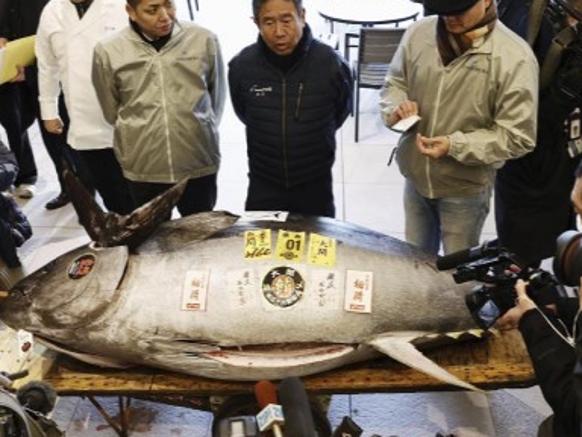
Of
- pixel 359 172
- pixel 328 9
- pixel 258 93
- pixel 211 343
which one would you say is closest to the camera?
pixel 211 343

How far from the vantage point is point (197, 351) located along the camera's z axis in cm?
243

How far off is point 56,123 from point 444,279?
2133 mm

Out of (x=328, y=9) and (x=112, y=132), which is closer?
(x=112, y=132)

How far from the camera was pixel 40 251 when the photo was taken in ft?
13.1

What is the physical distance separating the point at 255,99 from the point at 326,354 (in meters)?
1.10

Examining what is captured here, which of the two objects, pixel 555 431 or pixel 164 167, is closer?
pixel 555 431

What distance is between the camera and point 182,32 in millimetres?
3035

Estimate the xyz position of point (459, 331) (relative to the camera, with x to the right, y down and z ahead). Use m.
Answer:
(0.58, 0.39, 2.50)

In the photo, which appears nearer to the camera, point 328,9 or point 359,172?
point 359,172

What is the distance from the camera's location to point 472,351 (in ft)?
8.39

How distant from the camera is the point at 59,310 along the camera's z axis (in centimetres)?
249

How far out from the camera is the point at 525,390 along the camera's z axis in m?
2.98

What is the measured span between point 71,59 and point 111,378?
5.40 ft

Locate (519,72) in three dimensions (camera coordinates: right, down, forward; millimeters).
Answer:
(823, -528, 2627)

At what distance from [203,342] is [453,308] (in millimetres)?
860

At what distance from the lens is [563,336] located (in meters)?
1.84

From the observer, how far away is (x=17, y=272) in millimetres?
3646

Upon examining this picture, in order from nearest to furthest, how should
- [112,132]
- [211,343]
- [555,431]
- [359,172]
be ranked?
1. [555,431]
2. [211,343]
3. [112,132]
4. [359,172]

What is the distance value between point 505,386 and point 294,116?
4.24 feet

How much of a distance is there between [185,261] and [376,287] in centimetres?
66

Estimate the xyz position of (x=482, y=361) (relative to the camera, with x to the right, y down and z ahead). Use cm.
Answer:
(66, 49, 251)

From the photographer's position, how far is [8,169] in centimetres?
333
